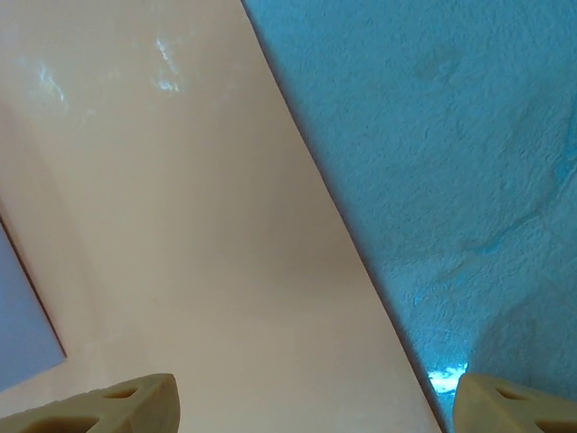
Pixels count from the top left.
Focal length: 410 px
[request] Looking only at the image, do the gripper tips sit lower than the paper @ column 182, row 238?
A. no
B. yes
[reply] B.
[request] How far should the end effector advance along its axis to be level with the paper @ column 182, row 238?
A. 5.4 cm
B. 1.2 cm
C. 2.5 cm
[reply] A.
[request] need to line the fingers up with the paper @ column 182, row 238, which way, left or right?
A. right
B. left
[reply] B.
